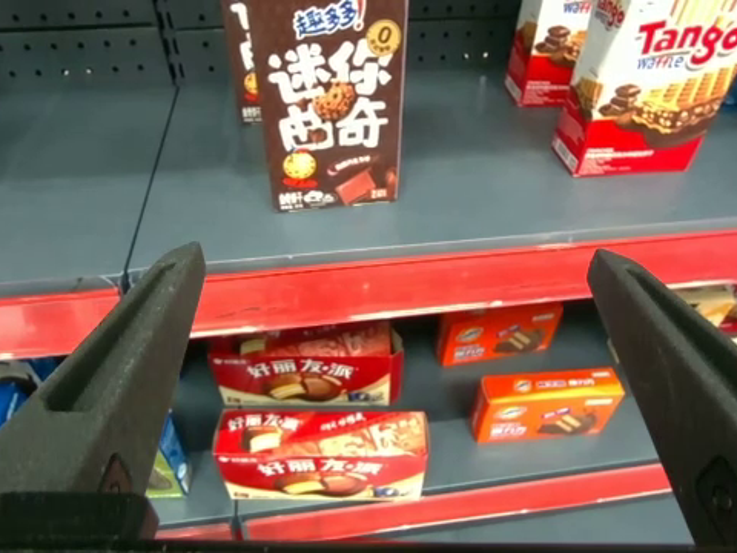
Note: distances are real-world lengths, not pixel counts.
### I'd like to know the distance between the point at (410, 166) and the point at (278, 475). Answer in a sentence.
It's about 15.0 inches.

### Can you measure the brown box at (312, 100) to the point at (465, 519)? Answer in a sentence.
They're about 24.0 inches apart.

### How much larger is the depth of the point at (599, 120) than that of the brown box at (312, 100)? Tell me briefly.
3.4 inches farther.

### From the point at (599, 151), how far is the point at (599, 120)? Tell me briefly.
1.2 inches

